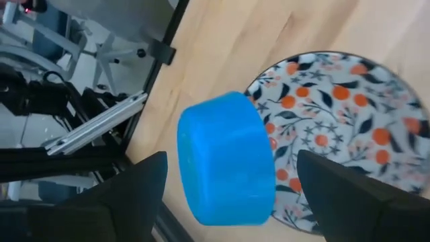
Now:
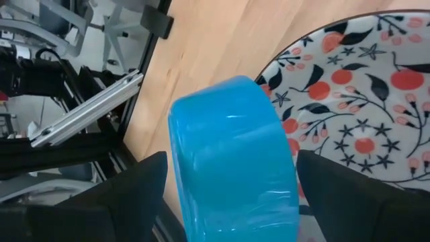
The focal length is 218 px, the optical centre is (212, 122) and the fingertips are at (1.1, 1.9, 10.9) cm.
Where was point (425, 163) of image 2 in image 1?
[357, 148]
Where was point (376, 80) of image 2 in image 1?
[324, 93]
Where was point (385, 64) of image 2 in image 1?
[327, 83]
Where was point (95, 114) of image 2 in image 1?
[103, 128]
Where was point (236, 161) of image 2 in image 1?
[232, 148]
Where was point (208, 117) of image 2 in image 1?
[213, 119]
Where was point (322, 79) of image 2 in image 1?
[289, 93]
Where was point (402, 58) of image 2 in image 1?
[334, 78]
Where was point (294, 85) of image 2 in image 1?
[271, 98]
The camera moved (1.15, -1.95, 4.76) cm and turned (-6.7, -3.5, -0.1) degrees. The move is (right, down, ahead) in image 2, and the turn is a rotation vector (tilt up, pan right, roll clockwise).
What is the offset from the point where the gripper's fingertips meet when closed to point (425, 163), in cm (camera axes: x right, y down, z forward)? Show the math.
In image 1: (357, 148)
Lens distortion: small
Without the rotation = (357, 148) rotated by (6.7, 3.5, 0.1) degrees = (376, 123)
Parallax in x = 376 - 425 = -49 px
Pixels from centre = 376 - 212 = 164 px
Depth = (focal length * move right - pixels from centre * move ahead) / parallax = (218 * 1.15 - 164 * 4.76) / (-49) = (250.7 - 780.64) / (-49) = -529.94 / (-49) = 10.8 cm
Right of the camera ~ 10.7 cm
Down from the camera ~ 2.1 cm
From the fingertips = (right, down, depth) - fingertips = (10.7, 2.1, 10.8) - (1.1, 1.9, 10.9) = (9.6, 0.2, -0.1) cm
Between the fingers? no
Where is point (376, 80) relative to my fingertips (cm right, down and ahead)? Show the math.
In image 1: (324, 93)
Lens distortion: small
Without the rotation = (324, 93) rotated by (6.7, 3.5, 0.1) degrees = (344, 65)
Parallax in x = 344 - 376 = -32 px
Pixels from centre = 344 - 212 = 132 px
Depth = (focal length * move right - pixels from centre * move ahead) / parallax = (218 * 1.15 - 132 * 4.76) / (-32) = (250.7 - 628.32) / (-32) = -377.62 / (-32) = 11.8 cm
Right of the camera = (x - centre x) * depth / focal length = (376 - 212) * 11.8 / 218 = 8.9 cm
Down from the camera = (y - centre y) * depth / focal length = (80 - 122) * 11.8 / 218 = -2.3 cm
From the fingertips = (right, down, depth) - fingertips = (8.9, -2.3, 11.8) - (1.1, 1.9, 10.9) = (7.8, -4.2, 0.9) cm
Between the fingers? no
